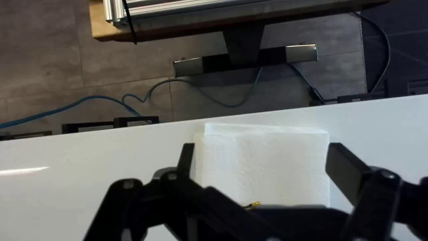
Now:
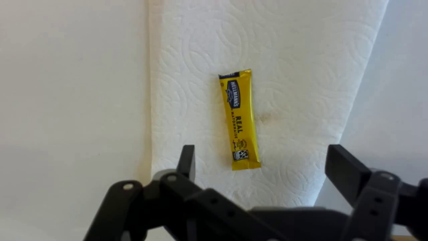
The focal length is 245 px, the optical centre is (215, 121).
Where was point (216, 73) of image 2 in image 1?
hidden
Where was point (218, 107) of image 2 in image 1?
hidden
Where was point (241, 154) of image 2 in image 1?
out of view
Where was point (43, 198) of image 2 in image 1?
out of view
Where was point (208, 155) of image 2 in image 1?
out of view
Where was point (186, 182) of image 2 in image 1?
on the gripper
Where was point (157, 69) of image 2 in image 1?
hidden
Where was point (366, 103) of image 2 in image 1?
hidden
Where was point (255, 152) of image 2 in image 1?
out of view
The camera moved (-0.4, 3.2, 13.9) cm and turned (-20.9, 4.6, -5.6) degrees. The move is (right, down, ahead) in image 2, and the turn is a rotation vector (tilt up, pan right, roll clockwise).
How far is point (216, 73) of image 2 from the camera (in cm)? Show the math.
In image 1: hidden, so can't triangulate
Estimated depth ~ 21.9 cm
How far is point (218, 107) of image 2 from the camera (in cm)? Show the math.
In image 1: hidden, so can't triangulate
Estimated depth ~ 23.1 cm
